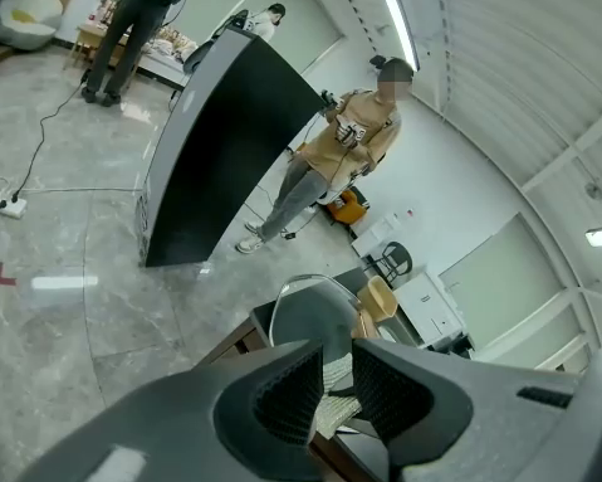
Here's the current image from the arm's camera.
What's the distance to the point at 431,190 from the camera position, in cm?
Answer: 267.3
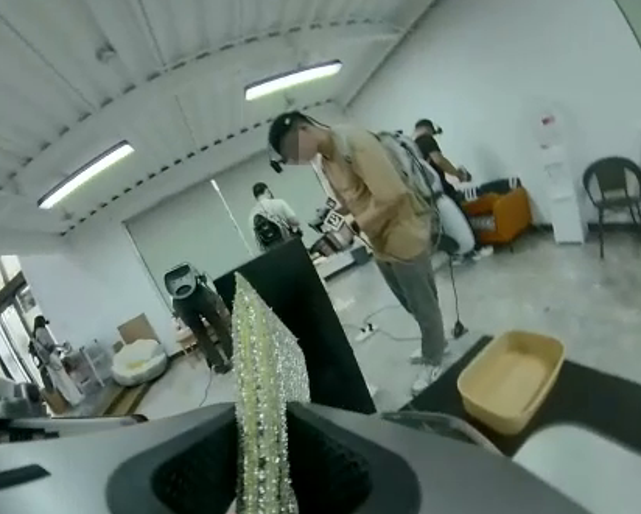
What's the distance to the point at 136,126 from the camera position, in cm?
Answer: 196.4
